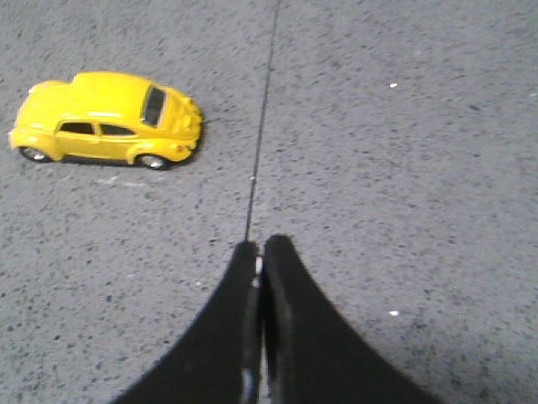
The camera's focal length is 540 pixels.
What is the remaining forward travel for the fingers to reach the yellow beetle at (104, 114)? Estimated 17.5 cm.
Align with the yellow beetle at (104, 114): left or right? That's left.
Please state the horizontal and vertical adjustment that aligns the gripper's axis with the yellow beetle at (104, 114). You'd move 8.6 cm left and 2.2 cm down.
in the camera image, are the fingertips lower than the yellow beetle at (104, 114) Yes.
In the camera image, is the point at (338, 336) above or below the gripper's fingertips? In the camera image, the point at (338, 336) is below the gripper's fingertips.
